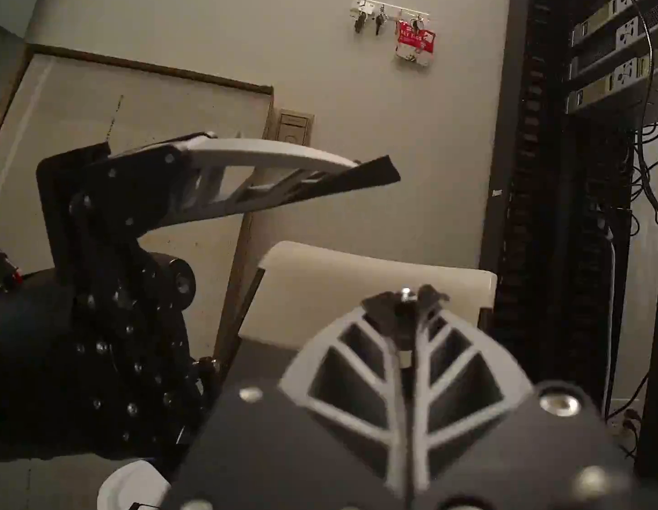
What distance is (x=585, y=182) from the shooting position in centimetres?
100.0

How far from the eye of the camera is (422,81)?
3.681ft

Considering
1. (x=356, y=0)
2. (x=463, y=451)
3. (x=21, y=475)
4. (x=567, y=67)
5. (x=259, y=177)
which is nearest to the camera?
(x=463, y=451)

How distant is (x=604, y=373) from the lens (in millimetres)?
1049

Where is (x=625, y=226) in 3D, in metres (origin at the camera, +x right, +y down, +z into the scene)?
(0.783, -0.059, 1.051)

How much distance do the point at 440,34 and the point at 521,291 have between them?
28.60 inches

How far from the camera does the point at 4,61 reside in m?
1.034

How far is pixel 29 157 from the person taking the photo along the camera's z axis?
0.981 m

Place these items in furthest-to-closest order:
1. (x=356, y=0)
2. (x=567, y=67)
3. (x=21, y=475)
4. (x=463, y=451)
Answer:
(x=356, y=0), (x=567, y=67), (x=21, y=475), (x=463, y=451)

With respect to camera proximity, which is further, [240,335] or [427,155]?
[427,155]

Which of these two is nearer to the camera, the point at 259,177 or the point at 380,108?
the point at 259,177

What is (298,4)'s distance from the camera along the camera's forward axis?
1095 millimetres

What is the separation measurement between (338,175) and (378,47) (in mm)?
1111

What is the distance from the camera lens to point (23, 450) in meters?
0.154

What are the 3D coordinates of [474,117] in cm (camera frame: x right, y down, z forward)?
(39.0, -37.3, 113.3)

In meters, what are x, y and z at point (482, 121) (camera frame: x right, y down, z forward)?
(0.412, -0.364, 1.135)

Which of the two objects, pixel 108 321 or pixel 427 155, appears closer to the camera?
pixel 108 321

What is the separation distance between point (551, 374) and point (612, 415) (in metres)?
0.343

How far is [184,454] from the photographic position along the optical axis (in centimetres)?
17.4

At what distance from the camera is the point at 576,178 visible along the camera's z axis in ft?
3.254

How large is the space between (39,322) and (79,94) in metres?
1.073

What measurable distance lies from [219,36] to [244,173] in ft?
3.687

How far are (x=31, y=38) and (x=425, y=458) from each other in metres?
1.406
